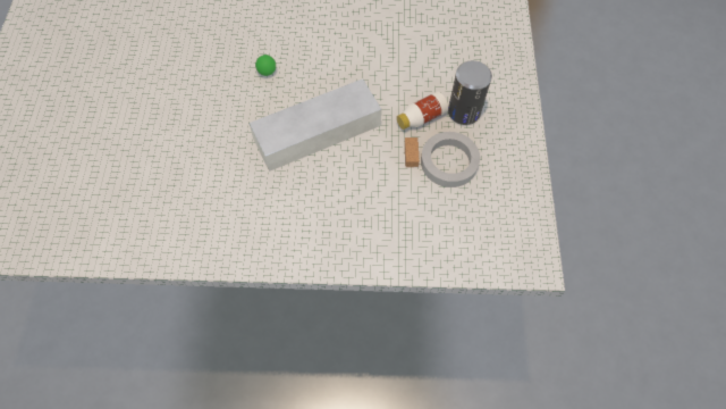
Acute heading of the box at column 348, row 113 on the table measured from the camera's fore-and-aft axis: 63°
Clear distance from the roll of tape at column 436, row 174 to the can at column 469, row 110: 3 centimeters
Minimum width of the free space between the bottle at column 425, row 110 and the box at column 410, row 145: 2 centimeters
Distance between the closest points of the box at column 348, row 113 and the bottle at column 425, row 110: 3 centimeters
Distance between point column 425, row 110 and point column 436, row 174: 13 centimeters
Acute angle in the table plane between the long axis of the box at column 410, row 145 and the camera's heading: 2°
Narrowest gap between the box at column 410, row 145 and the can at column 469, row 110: 9 centimeters
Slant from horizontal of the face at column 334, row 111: 0°
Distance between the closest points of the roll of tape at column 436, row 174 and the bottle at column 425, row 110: 3 centimeters
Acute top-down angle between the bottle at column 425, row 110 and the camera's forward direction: 58°
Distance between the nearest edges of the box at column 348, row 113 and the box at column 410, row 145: 6 centimeters
